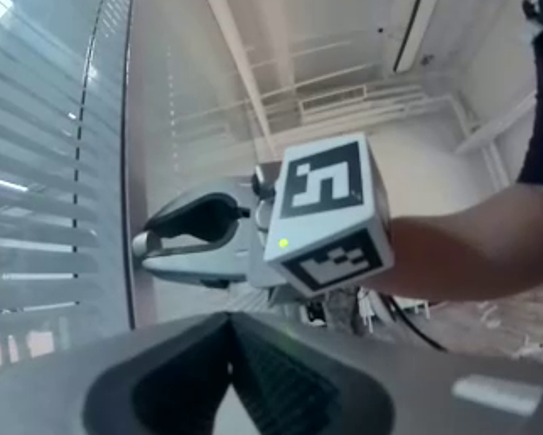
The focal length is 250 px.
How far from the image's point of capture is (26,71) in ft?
0.421

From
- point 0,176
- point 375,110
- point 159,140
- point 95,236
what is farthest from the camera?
point 375,110

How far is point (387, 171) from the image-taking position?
3.518m

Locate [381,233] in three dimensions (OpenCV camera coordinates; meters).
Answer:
(0.056, 0.009, 0.130)

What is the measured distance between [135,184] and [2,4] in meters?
0.215

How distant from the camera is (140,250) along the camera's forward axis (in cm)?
20.3

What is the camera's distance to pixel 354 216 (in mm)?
125

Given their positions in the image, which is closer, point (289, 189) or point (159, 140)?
point (289, 189)

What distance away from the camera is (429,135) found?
11.593 ft

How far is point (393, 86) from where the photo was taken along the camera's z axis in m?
3.389

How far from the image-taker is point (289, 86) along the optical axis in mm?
3360

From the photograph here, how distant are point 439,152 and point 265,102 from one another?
266.2 cm

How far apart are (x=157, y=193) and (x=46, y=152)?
198 millimetres

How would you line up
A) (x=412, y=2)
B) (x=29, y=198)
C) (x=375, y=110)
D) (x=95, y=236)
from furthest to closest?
(x=375, y=110)
(x=412, y=2)
(x=95, y=236)
(x=29, y=198)

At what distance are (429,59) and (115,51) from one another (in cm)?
458.9

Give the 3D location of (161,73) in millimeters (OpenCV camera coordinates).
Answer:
(-202, -276, 406)

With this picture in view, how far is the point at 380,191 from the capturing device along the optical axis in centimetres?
14.3

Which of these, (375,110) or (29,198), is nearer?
(29,198)

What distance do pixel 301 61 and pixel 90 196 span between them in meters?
3.425

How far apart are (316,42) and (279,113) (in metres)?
1.130

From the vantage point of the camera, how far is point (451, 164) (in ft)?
11.460

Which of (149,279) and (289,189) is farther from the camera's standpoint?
(149,279)

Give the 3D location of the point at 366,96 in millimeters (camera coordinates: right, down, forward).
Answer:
(1421, -1677, 3421)
